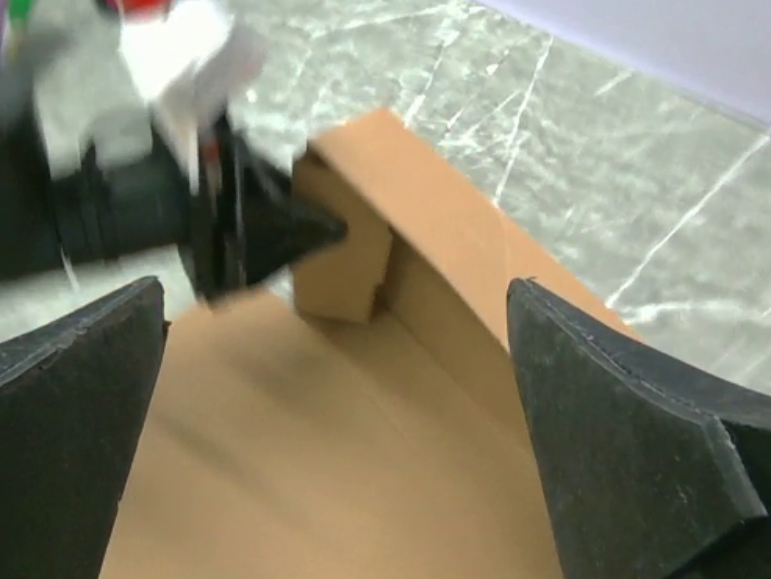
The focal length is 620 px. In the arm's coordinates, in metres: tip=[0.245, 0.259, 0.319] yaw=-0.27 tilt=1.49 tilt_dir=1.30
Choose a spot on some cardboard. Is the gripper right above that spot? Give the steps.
Cardboard: at (335, 446)
Where the gripper would land: (344, 516)
Error right in the image: about -0.007 m
Error up in the image: about 0.045 m
Image right, in the arm's axes = (cos(yaw), sin(yaw)) = (cos(-0.27), sin(-0.27)) = (0.964, -0.267)
Image up, in the arm's axes = (-sin(yaw), cos(yaw)) = (0.267, 0.964)
Move = error right * image right + error up * image up = -0.007 * (0.964, -0.267) + 0.045 * (0.267, 0.964) = (0.005, 0.045) m
Goal = tip + move = (0.245, 0.259) + (0.005, 0.045) = (0.250, 0.304) m
Distance to move = sqrt(0.005^2 + 0.045^2) = 0.045 m
Lined up (within 0.02 m)? 0.045 >= 0.02, so no
